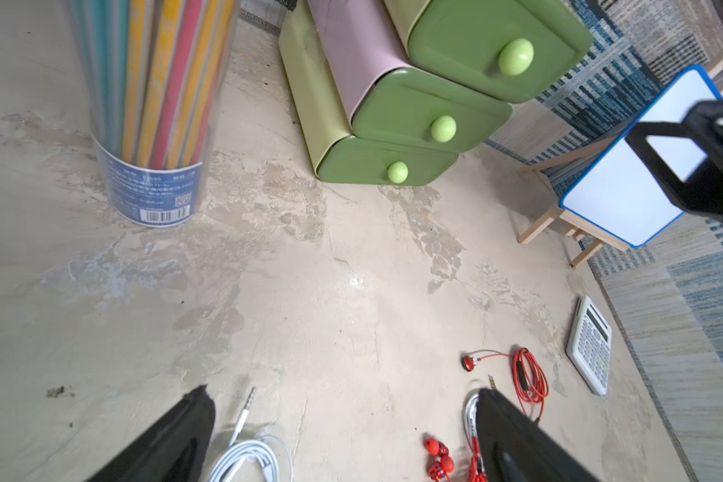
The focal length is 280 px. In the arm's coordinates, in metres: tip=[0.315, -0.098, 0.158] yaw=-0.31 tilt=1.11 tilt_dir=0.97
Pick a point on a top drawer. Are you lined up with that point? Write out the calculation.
Top drawer: pixel (459, 37)
Spot straight below the gripper: (248, 419)
Error right in the image ≈ 0.068 m
Error up in the image ≈ 0.221 m
Image right, in the arm's axes = (cos(yaw), sin(yaw)) = (cos(-0.31), sin(-0.31)) = (0.952, -0.305)
Image up, in the arm's axes = (-sin(yaw), cos(yaw)) = (0.305, 0.952)
Move = error right × image right + error up × image up = 0.068 × (0.952, -0.305) + 0.221 × (0.305, 0.952) = (0.132, 0.190) m
Target = tip + move = (0.315, -0.098) + (0.132, 0.190) = (0.447, 0.092) m
Distance to move = √(0.132² + 0.190²) = 0.231 m
Lined up (within 0.02 m)? 0.231 ≥ 0.02, so no
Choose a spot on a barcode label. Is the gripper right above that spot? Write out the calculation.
Barcode label: pixel (150, 216)
Spot straight below the gripper: (248, 419)
Error right in the image ≈ -0.098 m
Error up in the image ≈ 0.119 m
Image right, in the arm's axes = (cos(yaw), sin(yaw)) = (cos(-0.31), sin(-0.31)) = (0.952, -0.305)
Image up, in the arm's axes = (-sin(yaw), cos(yaw)) = (0.305, 0.952)
Move = error right × image right + error up × image up = -0.098 × (0.952, -0.305) + 0.119 × (0.305, 0.952) = (-0.057, 0.143) m
Target = tip + move = (0.315, -0.098) + (-0.057, 0.143) = (0.258, 0.045) m
Distance to move = √((-0.057)² + 0.143²) = 0.154 m
Lined up (within 0.02 m)? 0.154 ≥ 0.02, so no
